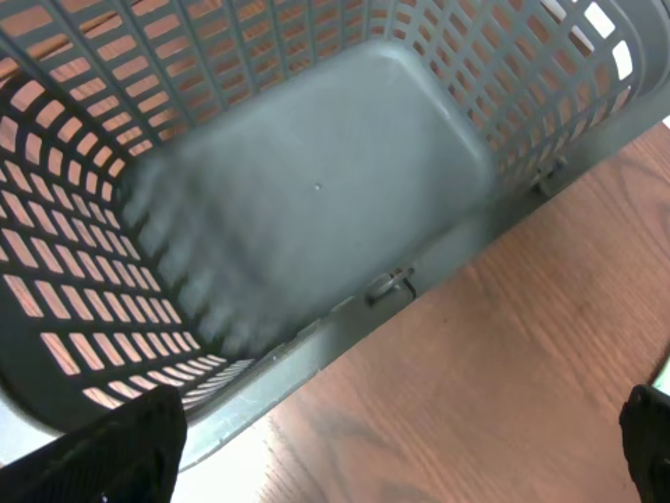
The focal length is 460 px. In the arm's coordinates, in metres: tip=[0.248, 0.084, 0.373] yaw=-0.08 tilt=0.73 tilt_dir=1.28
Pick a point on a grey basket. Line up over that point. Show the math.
Grey basket: pixel (254, 231)
Going straight down, the gripper lands at: (329, 376)
Error right in the image ≈ -0.086 m
Error up in the image ≈ 0.148 m
Image right, in the arm's axes = (cos(yaw), sin(yaw)) = (cos(-0.08), sin(-0.08)) = (0.997, -0.080)
Image up, in the arm's axes = (-sin(yaw), cos(yaw)) = (0.080, 0.997)
Move = error right × image right + error up × image up = -0.086 × (0.997, -0.080) + 0.148 × (0.080, 0.997) = (-0.074, 0.154) m
Target = tip + move = (0.248, 0.084) + (-0.074, 0.154) = (0.174, 0.238) m
Distance to move = √((-0.074)² + 0.154²) = 0.171 m
Lined up to begin with (within 0.02 m)? 0.171 ≥ 0.02, so no
